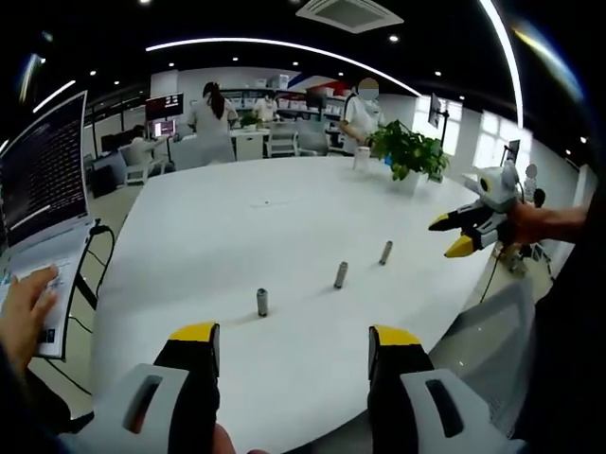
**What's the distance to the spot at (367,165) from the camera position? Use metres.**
1.039 metres

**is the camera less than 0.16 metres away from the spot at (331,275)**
no

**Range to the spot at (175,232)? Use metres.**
0.466 metres

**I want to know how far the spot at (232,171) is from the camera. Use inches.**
36.3 inches

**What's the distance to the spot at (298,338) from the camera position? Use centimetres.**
27.0 centimetres

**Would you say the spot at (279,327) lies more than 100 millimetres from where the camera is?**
yes

